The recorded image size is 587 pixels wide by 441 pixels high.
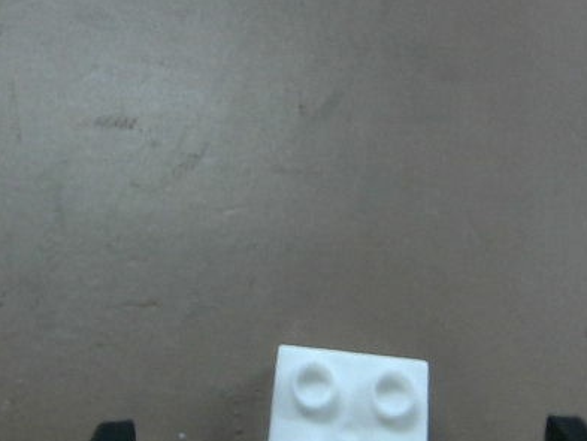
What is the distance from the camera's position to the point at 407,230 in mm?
179

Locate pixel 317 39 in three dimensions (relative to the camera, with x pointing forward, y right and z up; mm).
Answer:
(200, 7, 53)

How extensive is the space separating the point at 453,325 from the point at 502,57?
3.22 inches

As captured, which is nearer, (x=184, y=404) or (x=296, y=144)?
(x=184, y=404)

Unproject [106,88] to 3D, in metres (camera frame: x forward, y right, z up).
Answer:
(0.191, -0.052, 0.037)

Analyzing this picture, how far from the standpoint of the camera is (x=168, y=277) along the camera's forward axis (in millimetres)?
172

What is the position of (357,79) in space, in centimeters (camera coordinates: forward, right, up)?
(19.6, 1.8, 4.0)

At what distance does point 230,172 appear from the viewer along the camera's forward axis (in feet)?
0.601

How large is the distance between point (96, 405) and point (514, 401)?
0.096 m

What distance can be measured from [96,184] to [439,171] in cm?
9.1

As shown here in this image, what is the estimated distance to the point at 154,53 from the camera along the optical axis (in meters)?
0.196

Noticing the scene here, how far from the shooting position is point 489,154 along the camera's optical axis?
0.619 feet

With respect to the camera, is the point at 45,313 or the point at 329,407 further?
the point at 45,313

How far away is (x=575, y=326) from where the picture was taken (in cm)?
17.2

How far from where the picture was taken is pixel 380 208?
181 mm

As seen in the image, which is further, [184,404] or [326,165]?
[326,165]

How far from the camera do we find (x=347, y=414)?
5.54 inches

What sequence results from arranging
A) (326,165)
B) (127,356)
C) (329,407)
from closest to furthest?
(329,407), (127,356), (326,165)

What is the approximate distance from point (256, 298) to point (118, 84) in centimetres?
7.2

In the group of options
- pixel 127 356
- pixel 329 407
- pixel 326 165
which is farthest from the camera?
pixel 326 165

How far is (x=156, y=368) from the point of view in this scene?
0.536 feet

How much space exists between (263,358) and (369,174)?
0.183 feet
